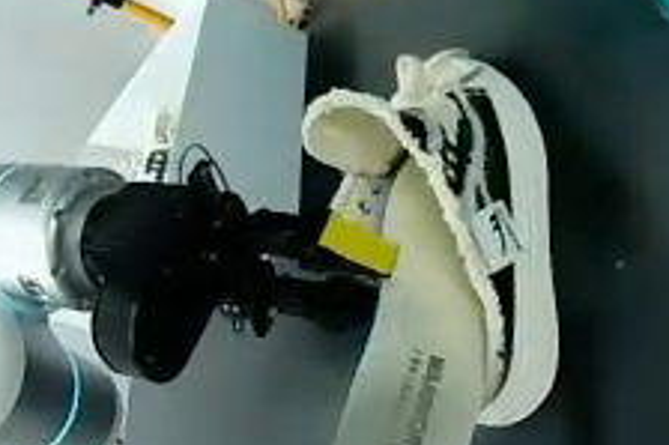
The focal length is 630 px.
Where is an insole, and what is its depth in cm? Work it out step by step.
Pixel: (413, 407)
Endpoints: (368, 341), (482, 365)
Span in pixels = √((482 - 368)² + (365 - 341)²) = 116 px
Physical span ≈ 5.7 cm
Distance from the camera = focal length · physical span / span in pixels = 630 · 5.7 / 116 = 31.0 cm
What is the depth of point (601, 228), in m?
0.34
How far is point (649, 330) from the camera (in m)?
0.30
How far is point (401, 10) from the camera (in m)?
0.57
